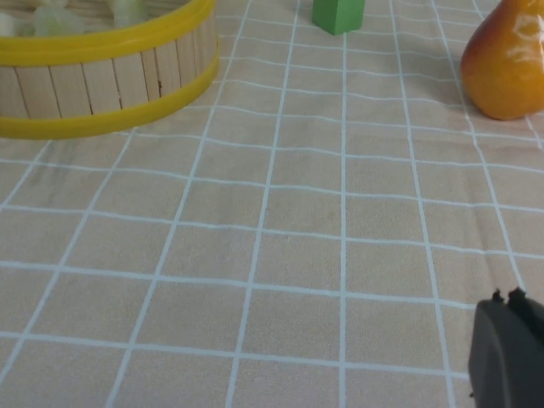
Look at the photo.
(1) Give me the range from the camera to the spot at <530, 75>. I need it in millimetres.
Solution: Roughly 357 mm from the viewpoint.
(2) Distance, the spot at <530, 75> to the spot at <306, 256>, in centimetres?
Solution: approx 21.6 cm
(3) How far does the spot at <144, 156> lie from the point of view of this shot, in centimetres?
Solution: Close to 34.4 cm.
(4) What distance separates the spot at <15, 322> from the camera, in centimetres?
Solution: It's about 24.8 cm away.
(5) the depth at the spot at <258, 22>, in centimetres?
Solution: Around 50.6 cm.
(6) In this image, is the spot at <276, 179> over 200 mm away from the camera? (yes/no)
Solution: yes
